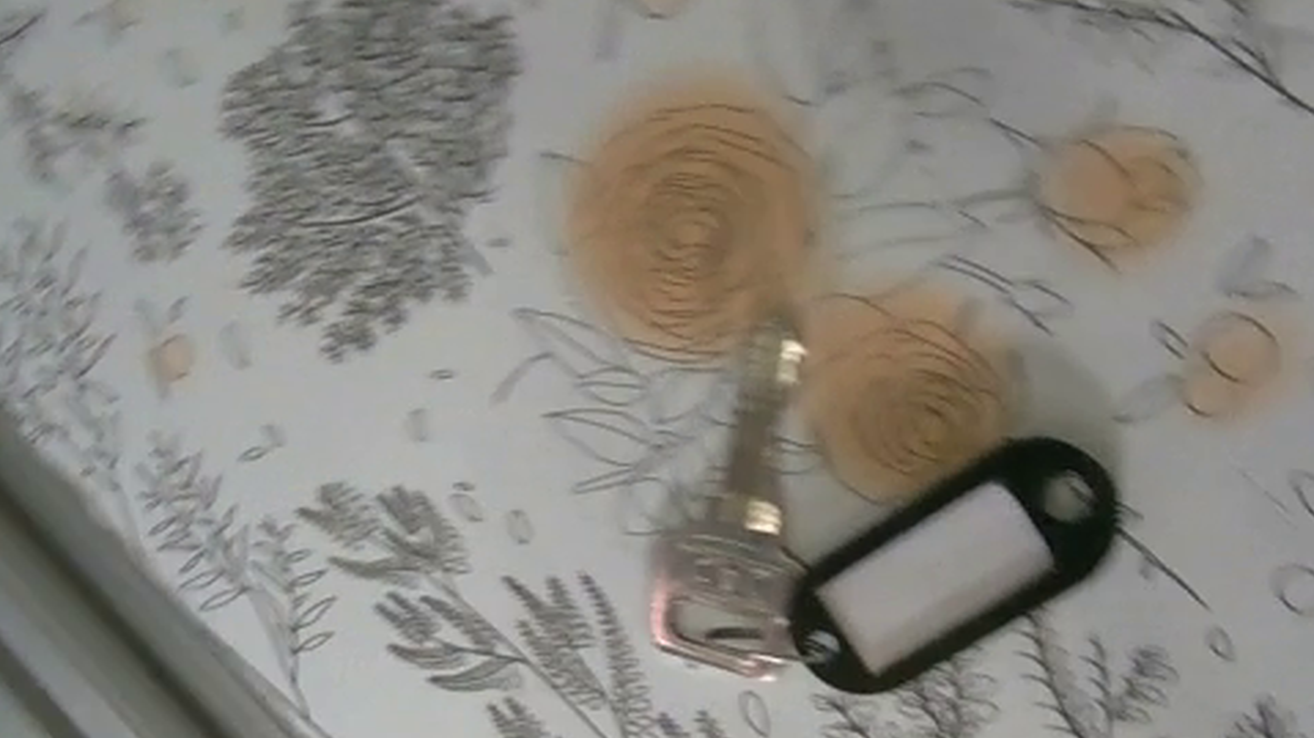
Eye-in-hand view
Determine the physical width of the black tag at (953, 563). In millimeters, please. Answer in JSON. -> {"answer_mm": 21}
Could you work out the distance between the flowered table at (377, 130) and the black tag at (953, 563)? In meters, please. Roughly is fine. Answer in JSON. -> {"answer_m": 0.12}
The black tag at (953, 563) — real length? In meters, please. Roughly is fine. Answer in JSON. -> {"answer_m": 0.05}
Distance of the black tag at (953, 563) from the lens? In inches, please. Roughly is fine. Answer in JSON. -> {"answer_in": 6}
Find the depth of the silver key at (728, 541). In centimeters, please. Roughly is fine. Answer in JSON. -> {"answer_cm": 16}
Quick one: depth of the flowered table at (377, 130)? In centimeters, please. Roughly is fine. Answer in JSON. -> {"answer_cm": 18}
